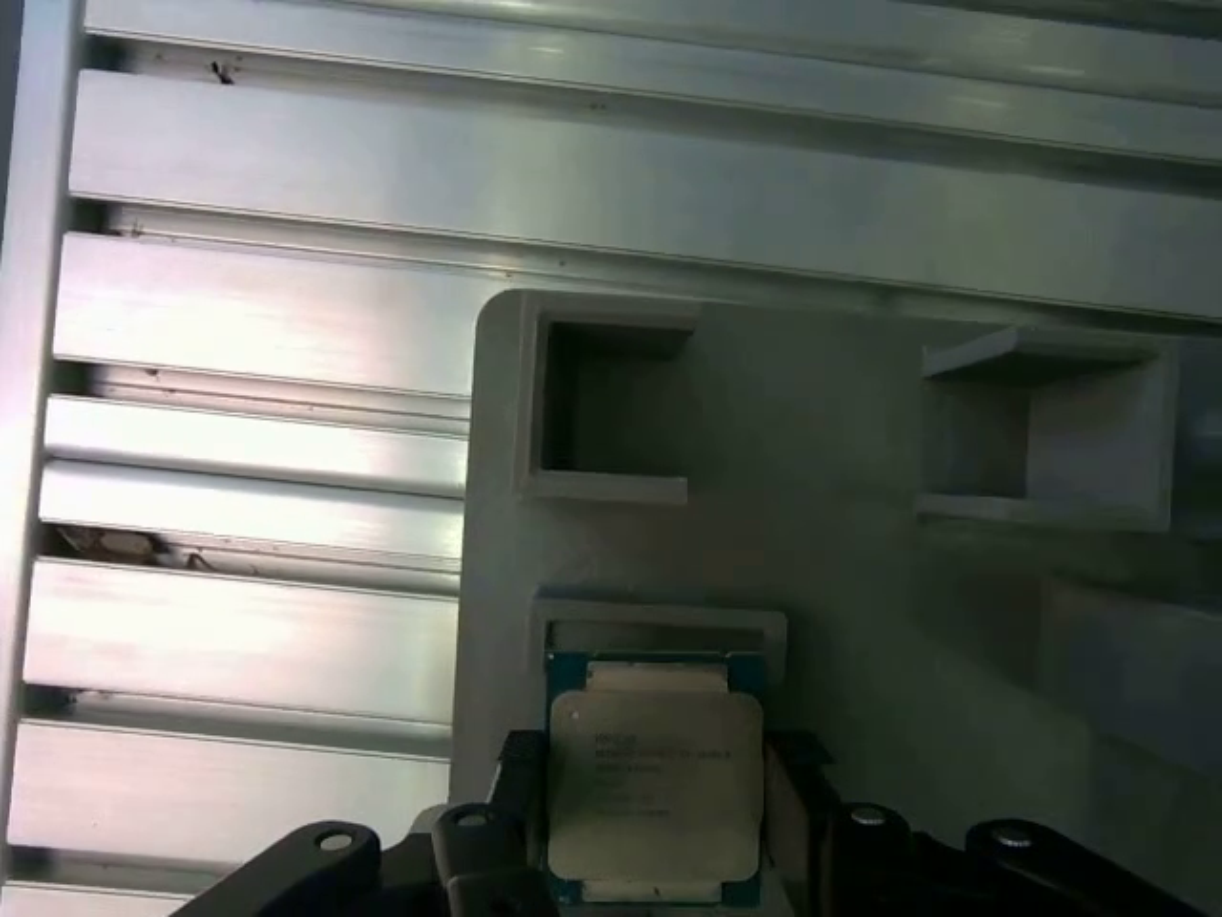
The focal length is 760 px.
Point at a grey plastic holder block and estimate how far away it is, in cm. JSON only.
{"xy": [579, 449], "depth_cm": 17.9}
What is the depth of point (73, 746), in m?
0.183
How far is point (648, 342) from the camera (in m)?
0.161
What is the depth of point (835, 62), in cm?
18.7
